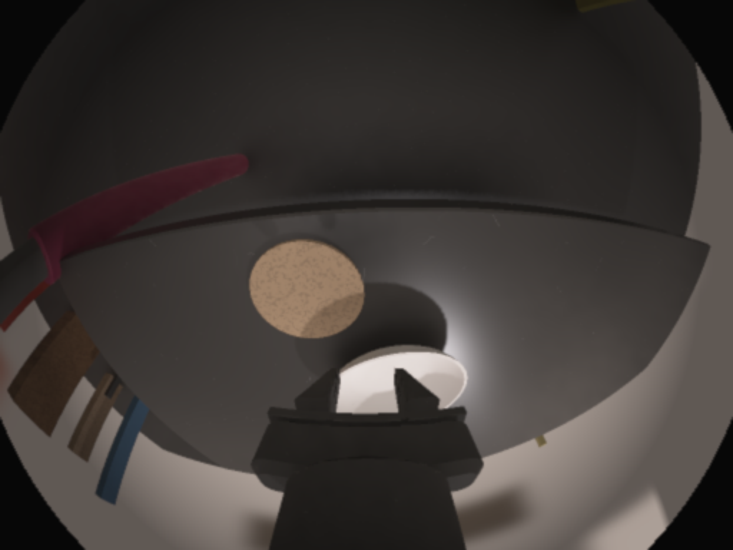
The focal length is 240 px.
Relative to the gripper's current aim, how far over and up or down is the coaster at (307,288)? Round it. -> 4 cm left / 5 cm up
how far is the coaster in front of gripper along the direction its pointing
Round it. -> About 4 cm
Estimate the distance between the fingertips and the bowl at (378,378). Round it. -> About 10 cm
